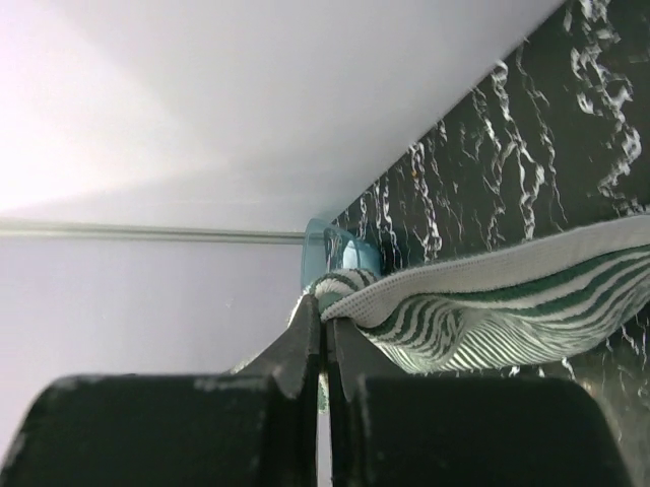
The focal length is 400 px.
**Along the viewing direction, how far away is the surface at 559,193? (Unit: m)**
0.459 m

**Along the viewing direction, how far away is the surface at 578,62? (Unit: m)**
0.440 m

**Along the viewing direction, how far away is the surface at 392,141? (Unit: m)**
0.739 m

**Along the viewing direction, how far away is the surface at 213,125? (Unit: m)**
0.636 m

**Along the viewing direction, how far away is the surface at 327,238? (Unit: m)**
1.141 m

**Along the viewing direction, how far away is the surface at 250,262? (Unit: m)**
1.137 m

